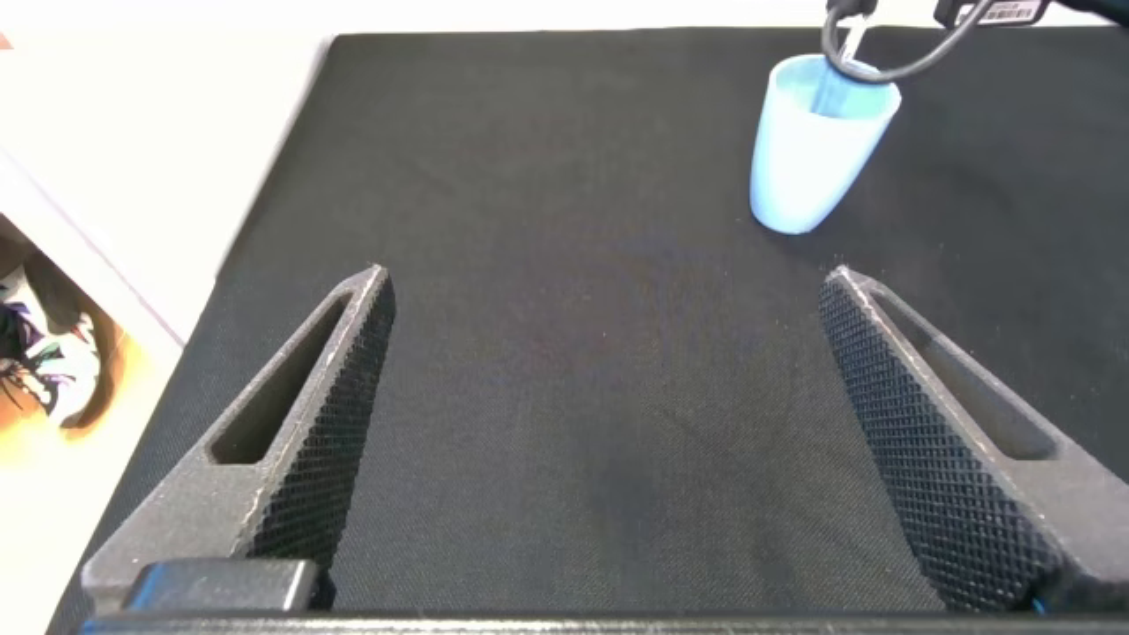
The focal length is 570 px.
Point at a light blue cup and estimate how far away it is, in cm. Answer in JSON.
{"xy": [814, 149], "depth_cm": 34.3}
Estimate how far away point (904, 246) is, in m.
0.399
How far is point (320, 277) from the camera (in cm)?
38.4
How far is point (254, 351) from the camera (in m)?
0.341
